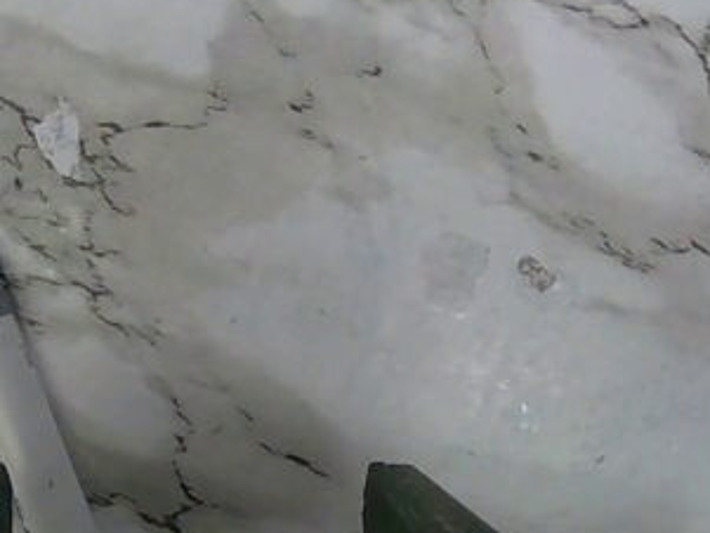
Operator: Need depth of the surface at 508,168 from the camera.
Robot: I'd say 7.0 inches.
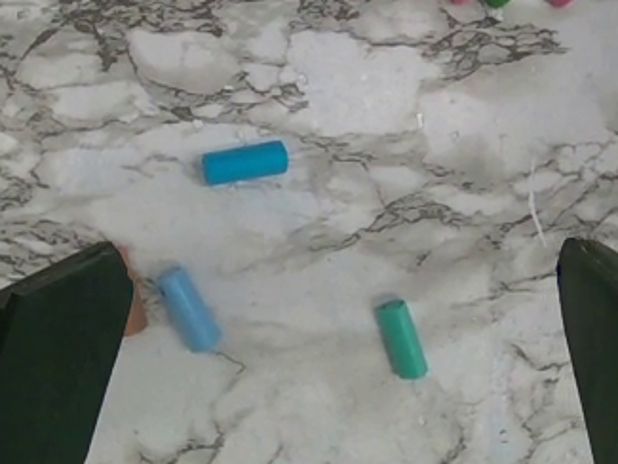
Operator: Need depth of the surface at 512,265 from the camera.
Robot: I'd say 12.6 inches.
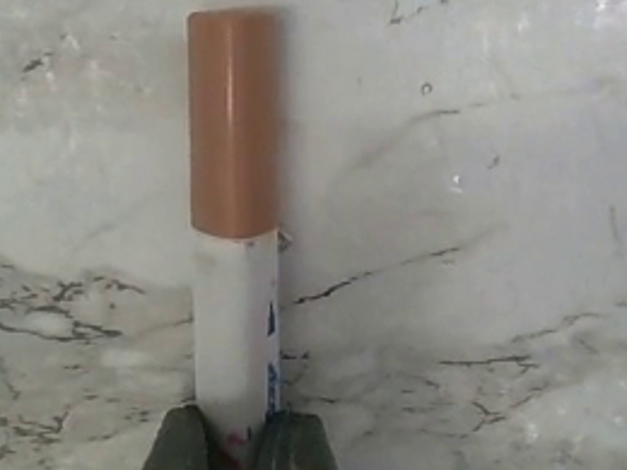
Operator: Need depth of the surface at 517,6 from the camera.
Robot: I'd say 5.3 inches.
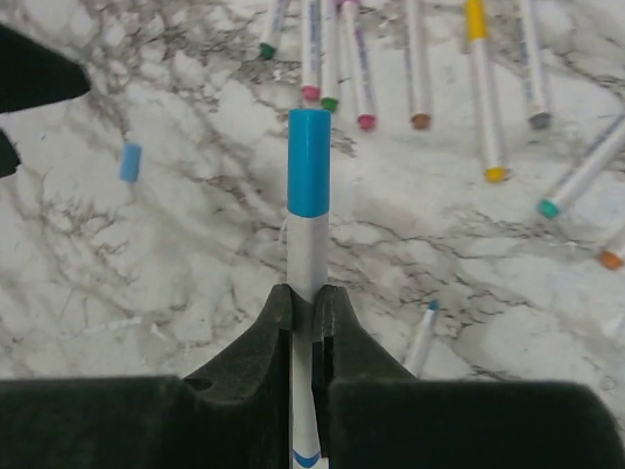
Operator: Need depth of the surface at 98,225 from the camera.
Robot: I'd say 15.9 inches.
